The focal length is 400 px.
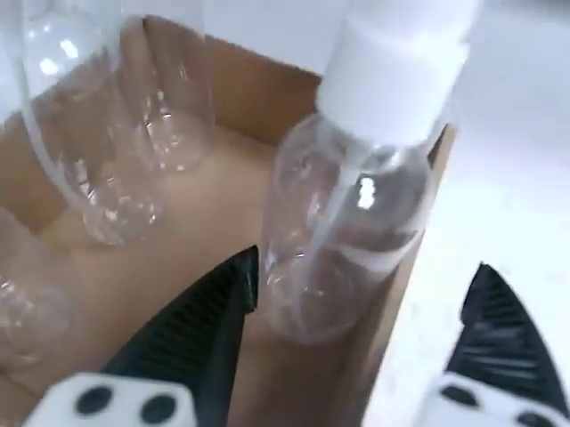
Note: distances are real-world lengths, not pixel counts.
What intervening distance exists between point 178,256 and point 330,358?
0.268 ft

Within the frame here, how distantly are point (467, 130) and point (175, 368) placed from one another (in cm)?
22.9

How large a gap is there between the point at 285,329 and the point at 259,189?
7.8 centimetres

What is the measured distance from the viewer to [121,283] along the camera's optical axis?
0.592 ft

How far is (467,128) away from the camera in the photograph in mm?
252

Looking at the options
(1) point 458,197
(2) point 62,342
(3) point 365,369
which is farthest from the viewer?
(1) point 458,197

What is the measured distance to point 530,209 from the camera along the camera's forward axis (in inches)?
8.60

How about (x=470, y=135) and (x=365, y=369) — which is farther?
(x=470, y=135)

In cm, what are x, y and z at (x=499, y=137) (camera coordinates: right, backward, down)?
(13.4, -24.9, -4.3)

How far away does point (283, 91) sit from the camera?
0.665 feet

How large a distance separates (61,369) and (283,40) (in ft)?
0.798

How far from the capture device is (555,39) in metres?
0.309

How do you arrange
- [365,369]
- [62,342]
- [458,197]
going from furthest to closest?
[458,197] → [62,342] → [365,369]

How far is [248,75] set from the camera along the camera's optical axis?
0.669ft

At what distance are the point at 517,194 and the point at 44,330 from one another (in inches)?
9.47

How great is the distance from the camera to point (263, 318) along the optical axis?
17.3 centimetres

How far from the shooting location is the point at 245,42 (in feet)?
0.955

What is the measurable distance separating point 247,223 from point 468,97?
176mm

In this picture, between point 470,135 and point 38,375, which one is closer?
point 38,375

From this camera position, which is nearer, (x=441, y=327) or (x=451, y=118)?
(x=441, y=327)

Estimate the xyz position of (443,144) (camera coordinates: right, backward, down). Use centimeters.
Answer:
(6.8, -16.9, -2.6)

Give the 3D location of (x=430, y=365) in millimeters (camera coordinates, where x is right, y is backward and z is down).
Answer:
(61, -166, 64)

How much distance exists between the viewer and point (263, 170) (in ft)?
0.724
